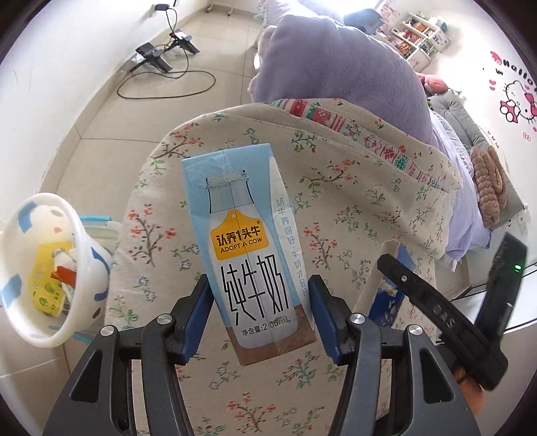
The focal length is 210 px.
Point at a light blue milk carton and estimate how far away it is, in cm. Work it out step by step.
Location: (239, 208)
Edges: (204, 265), (299, 240)
Size in pixels = √((299 − 204)² + (265 − 240)²) = 98 px
Actual size ≈ 4.9 cm
Distance from the camera = focal length × actual size / size in pixels = 210 × 4.9 / 98 = 10.5 cm
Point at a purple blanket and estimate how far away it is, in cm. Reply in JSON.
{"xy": [310, 58], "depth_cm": 15.5}
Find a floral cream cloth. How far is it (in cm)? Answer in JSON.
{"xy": [362, 183], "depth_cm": 23.0}
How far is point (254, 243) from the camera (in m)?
0.098
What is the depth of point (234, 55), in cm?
92.4
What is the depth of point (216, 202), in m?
0.098
